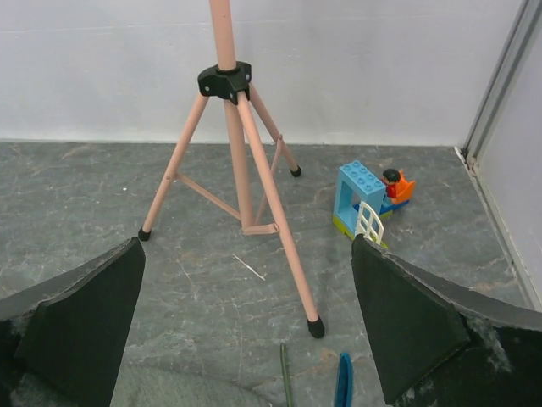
Q: Need the farther of pixel column 256, row 358 and pixel column 122, row 171 from the camera.
A: pixel column 122, row 171
Q: what's the gap in depth from pixel column 367, row 175 to pixel column 1, row 198
Give it in centimetres. Leave out the unit.
A: 17.8
Q: distance from camera to pixel column 439, row 75? Give it in centimetres. Leave out the unit.
A: 66.9
Q: Along the viewing direction, how far away is pixel column 296, row 31? Give it in centimetres. Leave out the unit.
A: 64.2
Q: what is distance between pixel column 30, row 47 and pixel column 122, row 171
Give it in centimetres. Leave out the unit.
A: 30.9
Q: In this picture, how far from the camera is pixel column 30, row 47? Give it in centimetres. Leave out the unit.
A: 70.3
Q: Measure how far pixel column 1, row 198 and pixel column 296, row 31 are from each other. Give it in centimetres. Leave out the unit.
A: 64.5
